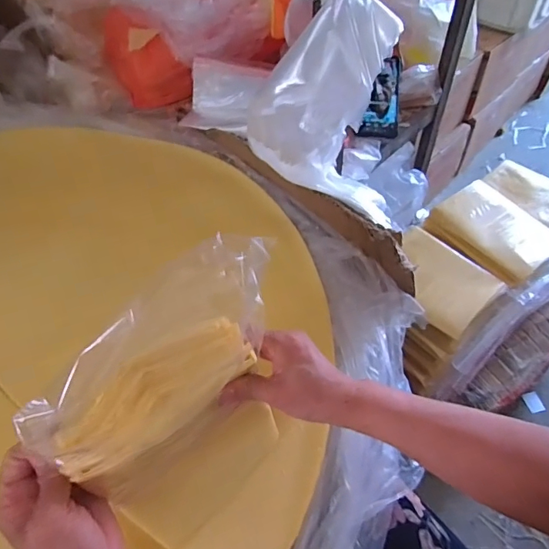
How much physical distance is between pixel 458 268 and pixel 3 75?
0.859 meters

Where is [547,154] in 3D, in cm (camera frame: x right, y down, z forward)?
(95.3, -42.0, 153.7)

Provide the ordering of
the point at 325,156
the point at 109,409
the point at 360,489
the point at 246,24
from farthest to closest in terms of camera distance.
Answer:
the point at 246,24 → the point at 325,156 → the point at 360,489 → the point at 109,409

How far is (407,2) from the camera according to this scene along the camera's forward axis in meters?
0.766

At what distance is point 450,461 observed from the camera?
0.356 meters

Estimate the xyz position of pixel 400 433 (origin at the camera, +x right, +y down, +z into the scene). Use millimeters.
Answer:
(102, 127, 366)

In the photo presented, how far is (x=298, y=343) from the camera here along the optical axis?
38.6 centimetres

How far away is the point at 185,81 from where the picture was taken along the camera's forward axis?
0.757m

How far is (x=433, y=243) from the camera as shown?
2.630 feet

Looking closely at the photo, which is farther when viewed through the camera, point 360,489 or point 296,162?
point 296,162

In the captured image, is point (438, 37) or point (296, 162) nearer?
point (296, 162)

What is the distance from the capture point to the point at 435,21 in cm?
77.9

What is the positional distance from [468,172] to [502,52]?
0.354 m

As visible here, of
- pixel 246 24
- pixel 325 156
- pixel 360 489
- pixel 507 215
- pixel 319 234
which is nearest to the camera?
pixel 360 489

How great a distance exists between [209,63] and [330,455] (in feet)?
2.001

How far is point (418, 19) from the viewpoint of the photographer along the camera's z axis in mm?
779

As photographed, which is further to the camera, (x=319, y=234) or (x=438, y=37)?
(x=438, y=37)

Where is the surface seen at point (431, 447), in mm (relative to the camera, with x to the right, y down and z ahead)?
(125, 137, 360)

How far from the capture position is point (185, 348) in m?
0.358

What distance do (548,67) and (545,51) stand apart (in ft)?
0.557

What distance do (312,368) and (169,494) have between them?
212 millimetres

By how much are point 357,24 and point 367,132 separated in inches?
12.72

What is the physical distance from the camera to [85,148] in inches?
29.97
